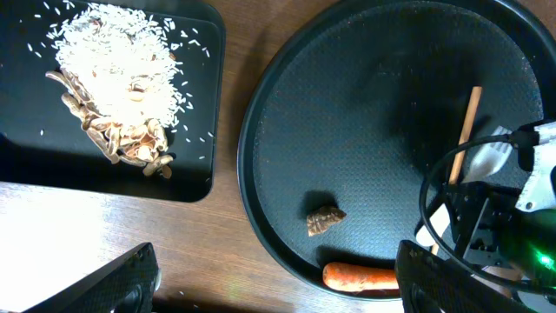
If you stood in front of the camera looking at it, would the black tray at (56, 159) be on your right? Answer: yes
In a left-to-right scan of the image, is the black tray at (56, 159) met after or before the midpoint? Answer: before
